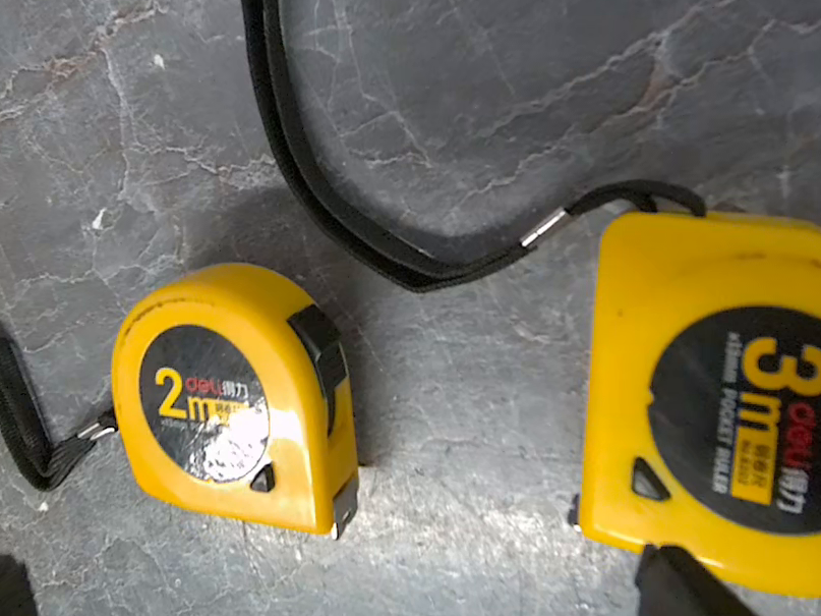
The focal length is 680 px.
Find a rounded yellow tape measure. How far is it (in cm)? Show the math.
Location: (785, 410)
Endpoints: (771, 591), (802, 223)
Span in the image = √((802 − 771)² + (591 − 223)²) = 369 px
Actual span ≈ 5.7 cm
Distance from the camera = focal length × actual span / span in the image = 680 × 5.7 / 369 = 10.5 cm
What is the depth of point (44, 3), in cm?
19.9
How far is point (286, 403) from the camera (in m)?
0.149
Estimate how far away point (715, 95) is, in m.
0.131
